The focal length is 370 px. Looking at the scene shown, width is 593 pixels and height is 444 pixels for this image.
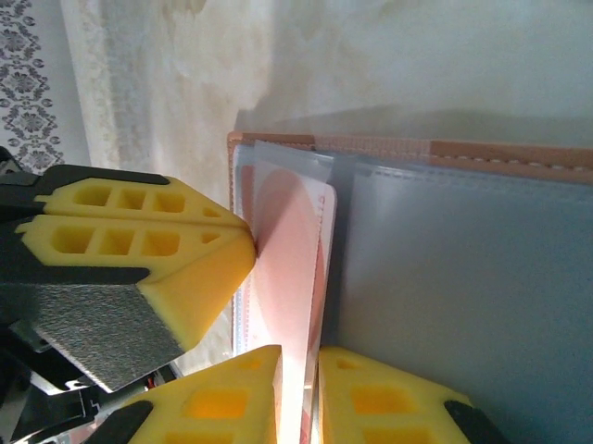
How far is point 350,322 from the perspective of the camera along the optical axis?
10.0 cm

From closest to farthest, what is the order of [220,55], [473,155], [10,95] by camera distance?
[473,155], [220,55], [10,95]

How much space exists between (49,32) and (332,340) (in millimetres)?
699

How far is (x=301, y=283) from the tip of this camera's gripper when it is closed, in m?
0.022

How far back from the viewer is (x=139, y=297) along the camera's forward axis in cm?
9.5

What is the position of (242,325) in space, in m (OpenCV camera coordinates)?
(-0.023, 0.042, 0.154)

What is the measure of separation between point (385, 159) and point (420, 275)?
0.091 feet

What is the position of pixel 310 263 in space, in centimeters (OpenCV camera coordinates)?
(0.4, 1.0, 10.0)

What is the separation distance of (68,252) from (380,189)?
0.089m

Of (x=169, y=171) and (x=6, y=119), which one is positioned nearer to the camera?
(x=169, y=171)

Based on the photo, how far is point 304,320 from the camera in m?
0.104

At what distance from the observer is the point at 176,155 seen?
22.2 cm

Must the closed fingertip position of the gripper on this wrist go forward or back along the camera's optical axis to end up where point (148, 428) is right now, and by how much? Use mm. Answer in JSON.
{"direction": "back", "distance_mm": 37}

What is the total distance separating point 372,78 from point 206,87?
103 millimetres

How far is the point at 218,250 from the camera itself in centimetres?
11.0

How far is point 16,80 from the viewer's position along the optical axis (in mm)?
560

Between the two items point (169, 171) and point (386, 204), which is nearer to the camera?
point (386, 204)

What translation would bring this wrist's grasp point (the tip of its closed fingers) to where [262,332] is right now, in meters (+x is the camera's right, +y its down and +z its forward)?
(-0.013, 0.004, 0.040)

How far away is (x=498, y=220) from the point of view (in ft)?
0.212

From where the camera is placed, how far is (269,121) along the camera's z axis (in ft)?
0.424

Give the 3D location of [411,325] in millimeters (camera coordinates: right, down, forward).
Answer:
(27, 23, 84)

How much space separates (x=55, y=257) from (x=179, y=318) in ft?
0.118

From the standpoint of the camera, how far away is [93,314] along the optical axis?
0.096 metres

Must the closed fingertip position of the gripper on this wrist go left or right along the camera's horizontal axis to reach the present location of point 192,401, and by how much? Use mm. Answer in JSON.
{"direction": "left", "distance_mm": 20}

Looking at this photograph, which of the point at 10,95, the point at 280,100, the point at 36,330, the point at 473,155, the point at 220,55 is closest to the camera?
the point at 473,155

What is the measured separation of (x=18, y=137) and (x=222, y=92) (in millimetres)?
595
